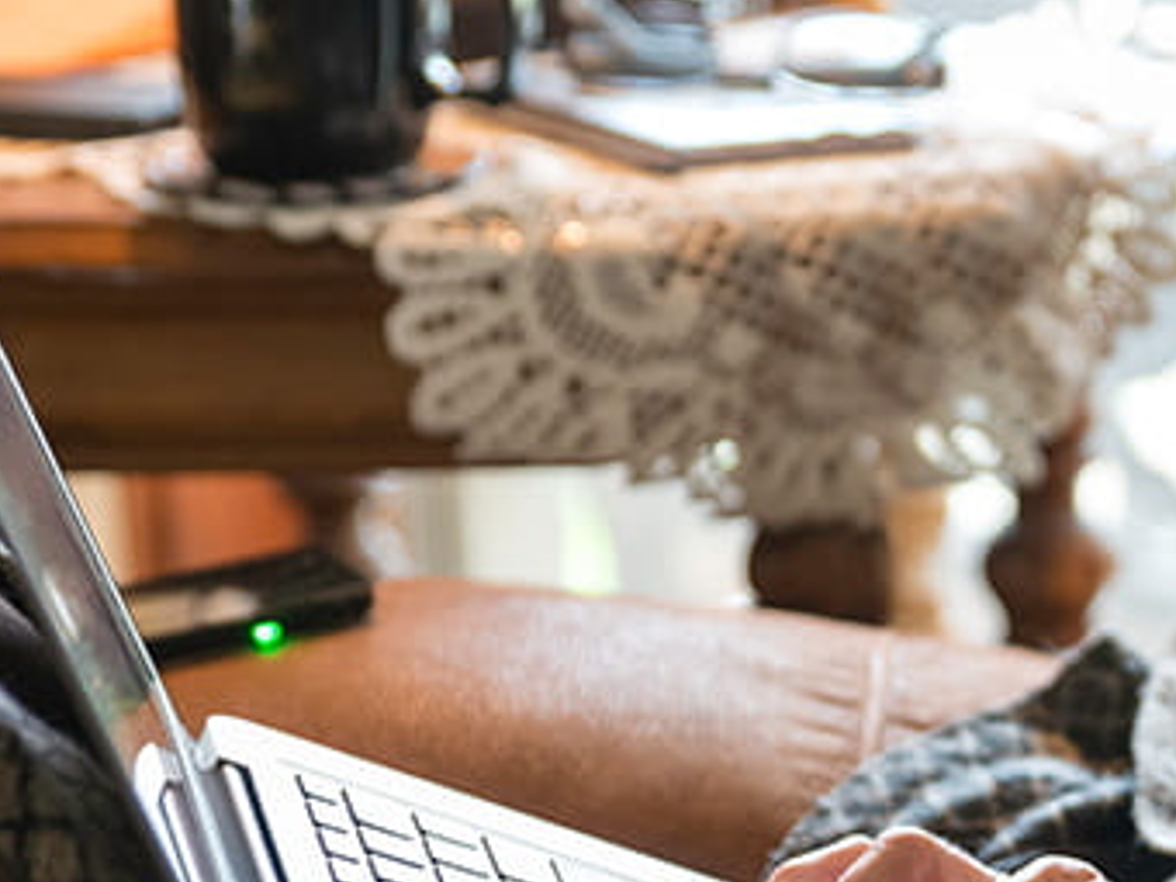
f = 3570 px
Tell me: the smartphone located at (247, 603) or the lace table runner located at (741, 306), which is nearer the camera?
The smartphone.
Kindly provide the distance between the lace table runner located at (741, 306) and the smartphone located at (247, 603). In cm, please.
29.3 centimeters.
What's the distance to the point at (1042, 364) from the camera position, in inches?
56.0 inches.
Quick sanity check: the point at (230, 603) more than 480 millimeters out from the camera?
Yes.
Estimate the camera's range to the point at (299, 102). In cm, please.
138.5 centimeters.
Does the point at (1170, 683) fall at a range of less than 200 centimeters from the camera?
Yes.
